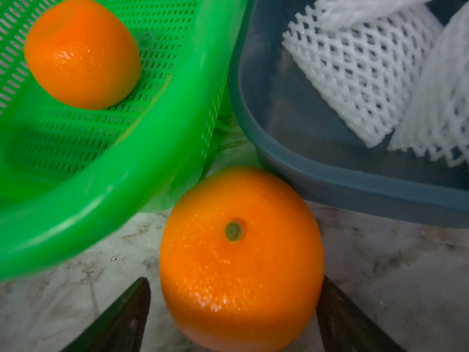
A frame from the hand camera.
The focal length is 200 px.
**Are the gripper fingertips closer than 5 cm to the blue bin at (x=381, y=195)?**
no

